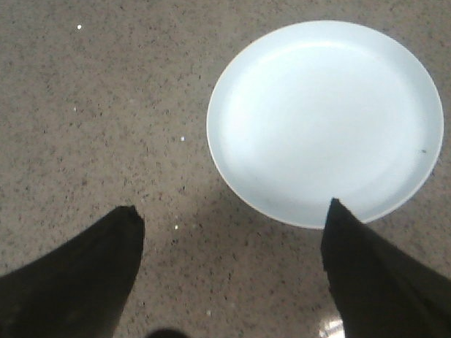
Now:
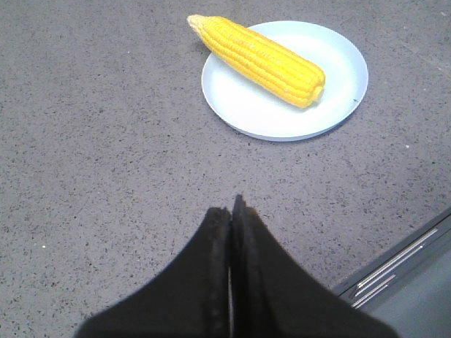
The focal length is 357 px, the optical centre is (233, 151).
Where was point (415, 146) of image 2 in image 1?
out of view
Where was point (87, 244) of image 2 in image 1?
out of view
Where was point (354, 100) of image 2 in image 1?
[424, 151]
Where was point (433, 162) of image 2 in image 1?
out of view
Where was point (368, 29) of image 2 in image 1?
[431, 15]
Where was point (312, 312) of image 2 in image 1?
on the gripper
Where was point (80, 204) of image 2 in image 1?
hidden
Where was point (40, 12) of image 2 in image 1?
out of view
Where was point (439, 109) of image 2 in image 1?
out of view
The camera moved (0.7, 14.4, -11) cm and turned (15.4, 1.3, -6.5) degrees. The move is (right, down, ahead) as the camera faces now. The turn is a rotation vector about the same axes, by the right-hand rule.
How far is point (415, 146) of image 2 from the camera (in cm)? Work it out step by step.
In image 1: out of view, so can't triangulate
Depth ≈ 35.4 cm
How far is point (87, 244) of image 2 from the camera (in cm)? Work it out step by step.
In image 1: out of view, so can't triangulate
Depth ≈ 32.8 cm
